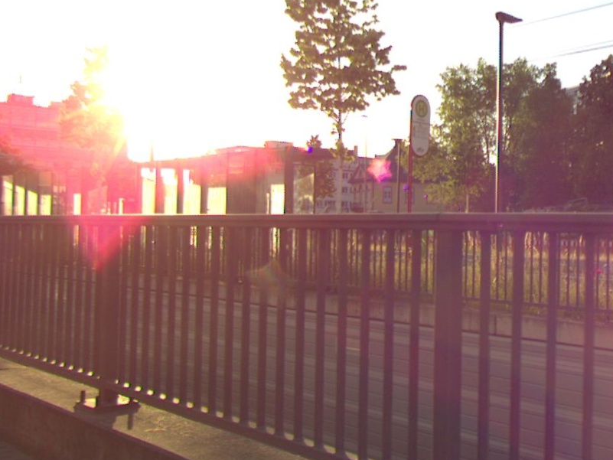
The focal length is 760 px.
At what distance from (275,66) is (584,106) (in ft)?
210

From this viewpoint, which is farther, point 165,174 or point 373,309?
point 165,174

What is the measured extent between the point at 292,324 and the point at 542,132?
6978cm

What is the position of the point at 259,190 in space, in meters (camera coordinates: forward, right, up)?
(18.20, -1.03, 0.90)

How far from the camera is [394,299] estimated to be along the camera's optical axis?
10.7 meters

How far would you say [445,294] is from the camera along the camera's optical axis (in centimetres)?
983

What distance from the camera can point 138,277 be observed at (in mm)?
15845

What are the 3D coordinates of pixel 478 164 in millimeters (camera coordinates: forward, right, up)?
(30012, 6890, 2534)

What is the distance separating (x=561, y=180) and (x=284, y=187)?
6347 centimetres

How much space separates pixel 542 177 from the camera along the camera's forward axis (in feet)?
244

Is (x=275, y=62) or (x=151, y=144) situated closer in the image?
(x=275, y=62)

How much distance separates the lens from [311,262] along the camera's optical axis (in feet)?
45.9

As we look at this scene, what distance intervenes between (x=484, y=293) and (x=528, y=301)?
1259 mm

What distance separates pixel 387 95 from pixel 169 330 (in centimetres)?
576

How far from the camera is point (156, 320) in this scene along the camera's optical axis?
49.3 ft

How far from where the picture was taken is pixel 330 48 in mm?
13494

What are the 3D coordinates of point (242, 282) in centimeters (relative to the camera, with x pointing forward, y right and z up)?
(1320, -100, -84)

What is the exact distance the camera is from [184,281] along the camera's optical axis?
1449 centimetres

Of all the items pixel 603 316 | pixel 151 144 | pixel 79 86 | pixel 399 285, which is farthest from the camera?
pixel 151 144

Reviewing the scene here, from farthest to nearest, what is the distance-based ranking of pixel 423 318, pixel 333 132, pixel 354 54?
pixel 333 132
pixel 354 54
pixel 423 318

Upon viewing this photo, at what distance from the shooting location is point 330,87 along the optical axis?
1330cm

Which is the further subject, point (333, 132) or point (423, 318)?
point (333, 132)

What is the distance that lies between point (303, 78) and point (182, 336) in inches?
193
